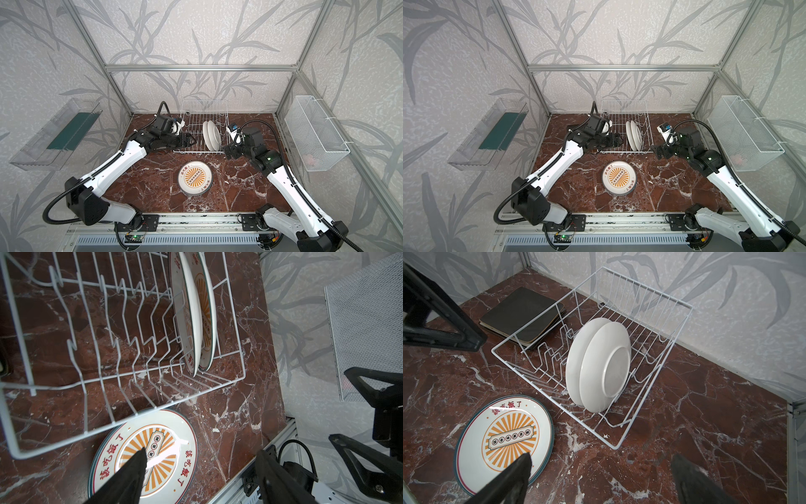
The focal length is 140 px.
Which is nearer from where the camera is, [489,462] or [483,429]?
[489,462]

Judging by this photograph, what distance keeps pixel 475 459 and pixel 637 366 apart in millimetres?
465

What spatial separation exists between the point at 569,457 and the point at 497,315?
1.550ft

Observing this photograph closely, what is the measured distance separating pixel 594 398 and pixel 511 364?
0.30 m

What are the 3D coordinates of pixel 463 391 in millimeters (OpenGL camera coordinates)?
(-374, -31, -388)

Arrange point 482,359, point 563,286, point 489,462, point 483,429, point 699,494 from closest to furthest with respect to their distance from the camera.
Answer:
point 699,494, point 489,462, point 483,429, point 482,359, point 563,286

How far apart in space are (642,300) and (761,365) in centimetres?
43.0

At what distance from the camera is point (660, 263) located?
0.42 m

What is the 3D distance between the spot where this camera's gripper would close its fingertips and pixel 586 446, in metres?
0.27

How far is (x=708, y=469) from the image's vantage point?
33.7cm

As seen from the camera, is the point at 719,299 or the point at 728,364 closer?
the point at 719,299

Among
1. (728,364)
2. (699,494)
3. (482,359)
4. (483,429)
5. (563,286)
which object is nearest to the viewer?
(699,494)

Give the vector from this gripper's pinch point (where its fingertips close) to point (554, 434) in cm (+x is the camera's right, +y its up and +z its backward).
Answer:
(-10.4, -6.9, -23.5)

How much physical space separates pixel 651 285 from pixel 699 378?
0.33m

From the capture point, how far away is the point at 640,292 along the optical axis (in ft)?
1.67

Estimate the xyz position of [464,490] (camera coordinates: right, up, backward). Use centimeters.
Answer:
(-25.7, -19.8, -26.9)

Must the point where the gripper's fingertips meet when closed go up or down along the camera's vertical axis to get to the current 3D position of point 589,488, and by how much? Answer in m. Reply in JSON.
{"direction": "down", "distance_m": 0.171}

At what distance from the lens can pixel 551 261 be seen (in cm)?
63.7

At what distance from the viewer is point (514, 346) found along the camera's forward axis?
0.47 m

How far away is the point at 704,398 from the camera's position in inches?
16.52

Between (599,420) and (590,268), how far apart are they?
1.773ft

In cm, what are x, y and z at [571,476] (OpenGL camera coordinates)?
(-6.1, -20.2, -31.6)

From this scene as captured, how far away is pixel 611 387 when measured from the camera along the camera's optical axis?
30.9cm

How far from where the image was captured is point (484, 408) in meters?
0.34

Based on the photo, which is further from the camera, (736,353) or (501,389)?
(736,353)

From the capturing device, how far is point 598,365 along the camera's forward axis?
0.26 metres

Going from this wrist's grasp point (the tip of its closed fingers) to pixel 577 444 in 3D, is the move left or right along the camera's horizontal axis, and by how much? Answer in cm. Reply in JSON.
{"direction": "left", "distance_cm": 5.3}
